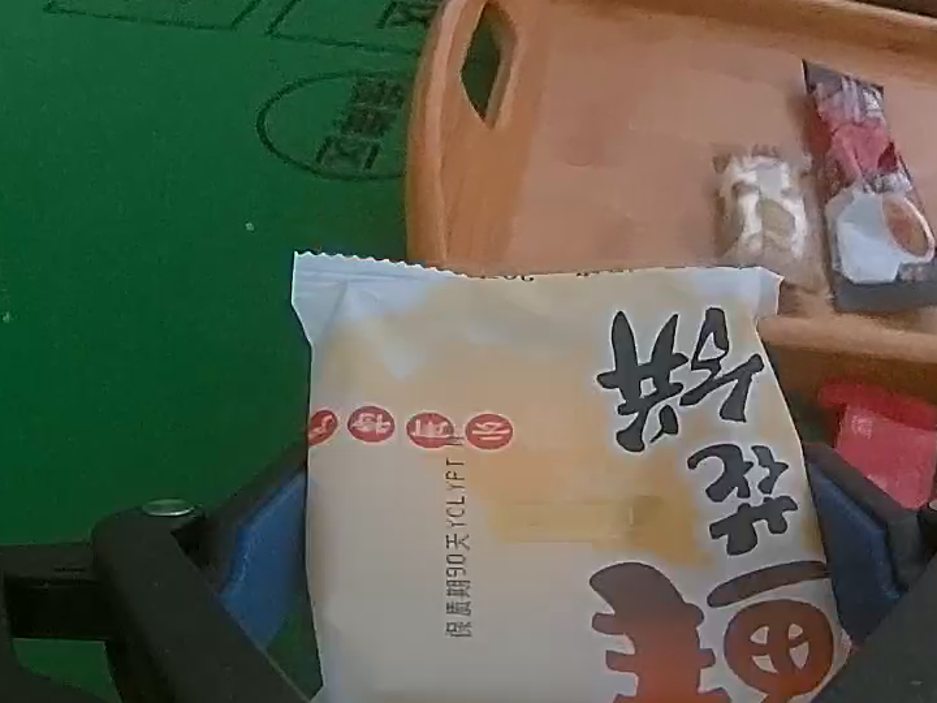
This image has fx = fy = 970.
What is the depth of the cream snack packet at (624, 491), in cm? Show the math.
Actual size ~ 6.9 cm
Edges: (307, 506), (805, 484)
Apparent size = sqrt((805 - 307)**2 + (506 - 484)**2) = 498 px
Depth = focal length * actual size / apparent size = 970 * 6.9 / 498 = 13.4 cm
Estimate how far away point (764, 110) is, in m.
0.364
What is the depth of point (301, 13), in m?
0.410
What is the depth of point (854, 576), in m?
0.113
